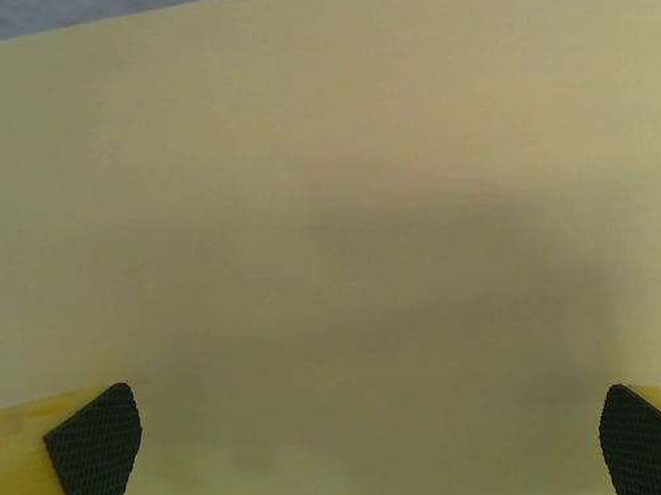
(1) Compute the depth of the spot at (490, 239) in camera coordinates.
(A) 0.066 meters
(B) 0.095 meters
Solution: B
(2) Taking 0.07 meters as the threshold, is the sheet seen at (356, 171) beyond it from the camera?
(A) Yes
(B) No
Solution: A
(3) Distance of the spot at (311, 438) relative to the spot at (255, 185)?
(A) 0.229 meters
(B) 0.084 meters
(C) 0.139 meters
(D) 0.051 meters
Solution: D
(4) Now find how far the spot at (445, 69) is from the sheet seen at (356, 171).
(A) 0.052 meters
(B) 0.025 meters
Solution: B
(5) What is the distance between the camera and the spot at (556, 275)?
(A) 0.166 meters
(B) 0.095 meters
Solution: B
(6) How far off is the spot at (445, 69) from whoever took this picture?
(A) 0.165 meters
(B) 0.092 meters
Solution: B
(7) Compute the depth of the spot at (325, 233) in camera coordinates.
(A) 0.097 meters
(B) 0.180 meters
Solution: A
